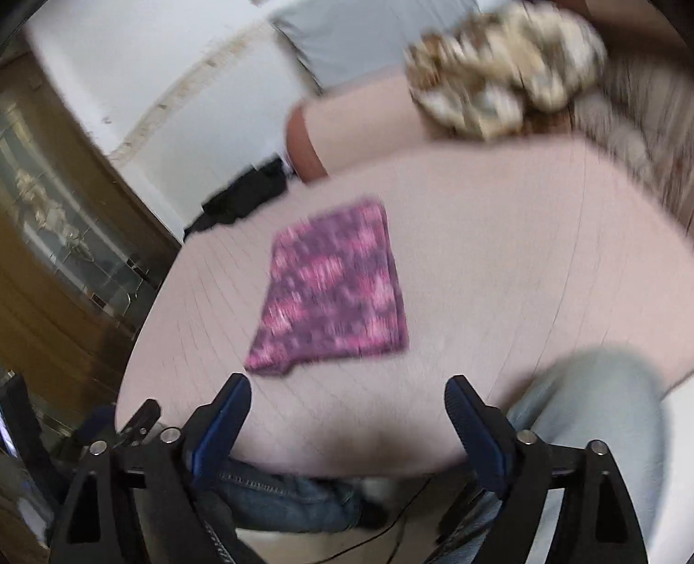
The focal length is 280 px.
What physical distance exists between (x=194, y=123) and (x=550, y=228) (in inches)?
49.98

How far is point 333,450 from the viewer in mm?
288

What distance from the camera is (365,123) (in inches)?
27.70

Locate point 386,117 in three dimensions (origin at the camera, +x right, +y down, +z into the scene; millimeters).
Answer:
(109, -458, 684)

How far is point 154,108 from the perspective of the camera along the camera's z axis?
0.85 meters

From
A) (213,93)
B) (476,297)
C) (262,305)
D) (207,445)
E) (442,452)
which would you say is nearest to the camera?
(207,445)

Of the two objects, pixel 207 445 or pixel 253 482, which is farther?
pixel 253 482

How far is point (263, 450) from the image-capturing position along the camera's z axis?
12.71 inches

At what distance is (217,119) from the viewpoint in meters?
0.94

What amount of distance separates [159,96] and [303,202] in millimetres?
908

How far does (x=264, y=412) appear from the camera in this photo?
34.8cm

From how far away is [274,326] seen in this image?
0.41m

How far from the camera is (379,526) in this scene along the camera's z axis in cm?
46.5

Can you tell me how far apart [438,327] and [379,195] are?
0.36 meters

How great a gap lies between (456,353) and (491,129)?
53.3 centimetres

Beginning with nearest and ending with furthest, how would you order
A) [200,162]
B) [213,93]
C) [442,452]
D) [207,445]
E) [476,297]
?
1. [207,445]
2. [442,452]
3. [476,297]
4. [213,93]
5. [200,162]

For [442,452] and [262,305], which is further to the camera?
[262,305]

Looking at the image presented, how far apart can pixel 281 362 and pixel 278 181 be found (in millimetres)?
617

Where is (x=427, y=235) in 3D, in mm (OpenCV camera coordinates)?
(132, -77, 445)

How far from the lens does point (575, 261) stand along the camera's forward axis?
28.8 cm

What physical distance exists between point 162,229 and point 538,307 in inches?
60.45

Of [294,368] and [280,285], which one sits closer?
[294,368]

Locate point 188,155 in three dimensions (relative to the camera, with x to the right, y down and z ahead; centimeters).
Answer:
(-71.6, -58.4, 104.9)
